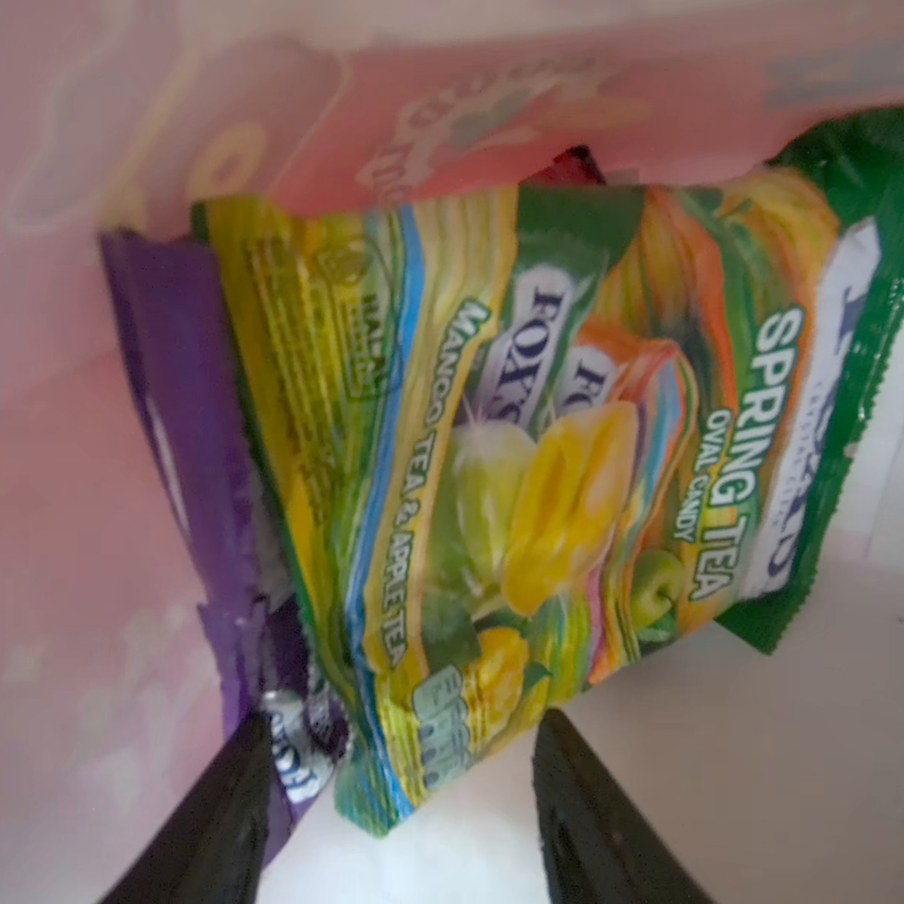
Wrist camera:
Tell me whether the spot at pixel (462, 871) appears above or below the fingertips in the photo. below
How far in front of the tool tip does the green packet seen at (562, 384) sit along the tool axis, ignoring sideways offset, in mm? 16
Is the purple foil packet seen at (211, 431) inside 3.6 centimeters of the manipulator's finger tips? no
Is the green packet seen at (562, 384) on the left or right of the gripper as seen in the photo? right
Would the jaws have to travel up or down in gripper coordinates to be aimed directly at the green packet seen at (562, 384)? up
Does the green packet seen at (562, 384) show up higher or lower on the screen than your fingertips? higher
